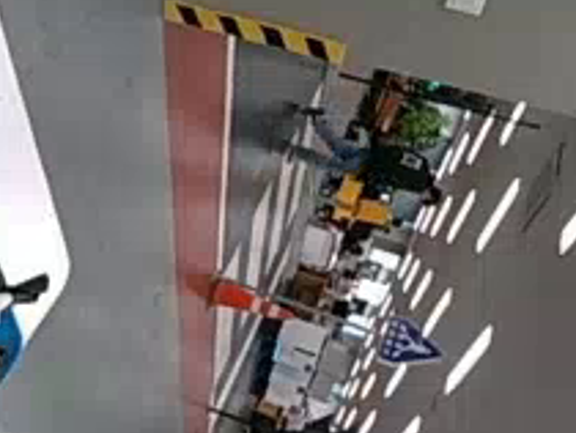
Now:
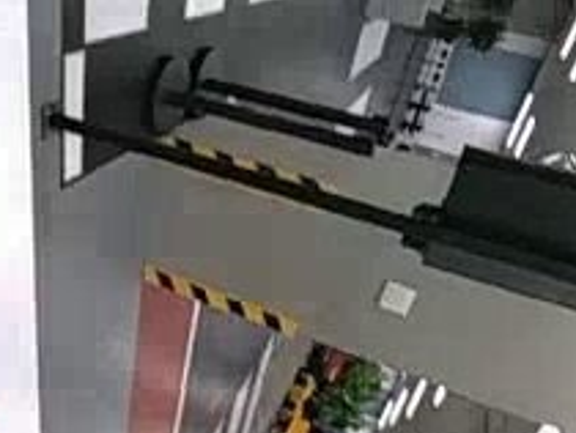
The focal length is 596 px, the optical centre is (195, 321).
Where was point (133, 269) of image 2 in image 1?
[150, 6]
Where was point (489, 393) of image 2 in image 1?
[574, 102]
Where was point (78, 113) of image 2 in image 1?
out of view
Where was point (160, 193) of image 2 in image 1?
out of view
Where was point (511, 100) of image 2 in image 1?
out of view
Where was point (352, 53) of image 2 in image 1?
out of view
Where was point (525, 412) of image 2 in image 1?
out of view
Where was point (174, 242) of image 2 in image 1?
out of view
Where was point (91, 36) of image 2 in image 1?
out of view
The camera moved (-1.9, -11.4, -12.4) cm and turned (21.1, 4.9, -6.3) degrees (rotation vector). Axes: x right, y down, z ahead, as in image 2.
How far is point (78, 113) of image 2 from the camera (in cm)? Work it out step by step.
Match in image 1: out of view, so can't triangulate
Depth ≈ 195.7 cm
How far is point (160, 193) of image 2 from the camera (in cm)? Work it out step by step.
Match in image 1: out of view, so can't triangulate
Depth ≈ 267.9 cm
